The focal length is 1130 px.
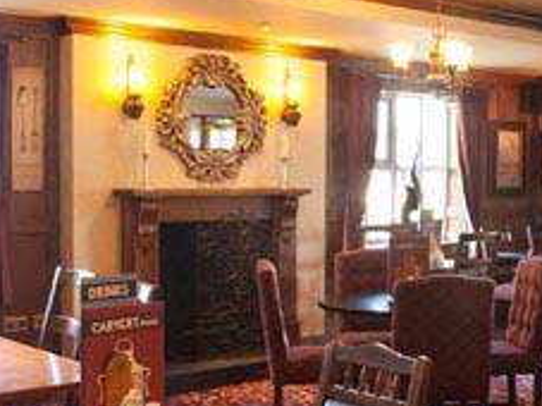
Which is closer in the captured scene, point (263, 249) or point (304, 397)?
point (304, 397)

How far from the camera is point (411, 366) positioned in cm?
287

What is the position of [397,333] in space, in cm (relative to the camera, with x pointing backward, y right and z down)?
(-510, 57, 59)

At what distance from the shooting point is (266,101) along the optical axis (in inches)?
337

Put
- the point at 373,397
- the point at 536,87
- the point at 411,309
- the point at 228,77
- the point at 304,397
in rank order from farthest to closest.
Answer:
the point at 536,87 → the point at 228,77 → the point at 304,397 → the point at 411,309 → the point at 373,397

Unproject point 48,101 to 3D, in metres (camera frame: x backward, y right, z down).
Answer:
(-7.73, -1.42, -0.65)

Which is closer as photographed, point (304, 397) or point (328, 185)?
point (304, 397)

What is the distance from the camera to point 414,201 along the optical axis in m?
9.50

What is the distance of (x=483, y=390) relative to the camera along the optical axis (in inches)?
203

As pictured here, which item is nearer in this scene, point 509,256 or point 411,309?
point 411,309

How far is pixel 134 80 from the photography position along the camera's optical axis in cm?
786

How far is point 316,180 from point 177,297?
1454mm

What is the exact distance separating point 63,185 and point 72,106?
1.72ft

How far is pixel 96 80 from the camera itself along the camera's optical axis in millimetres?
7741

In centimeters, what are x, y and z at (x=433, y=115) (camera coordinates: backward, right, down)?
(-1013, 146, -79)

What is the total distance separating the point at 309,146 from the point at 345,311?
9.94 ft

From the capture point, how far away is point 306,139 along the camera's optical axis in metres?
8.80

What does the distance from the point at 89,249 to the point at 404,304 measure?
327 cm

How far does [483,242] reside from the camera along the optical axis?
27.4ft

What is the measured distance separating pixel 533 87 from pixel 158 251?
4.25 metres

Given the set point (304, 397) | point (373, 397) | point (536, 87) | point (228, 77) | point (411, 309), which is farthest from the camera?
point (536, 87)

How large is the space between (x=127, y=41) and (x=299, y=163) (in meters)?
1.66

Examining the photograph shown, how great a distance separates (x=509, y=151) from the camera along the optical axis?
34.4ft
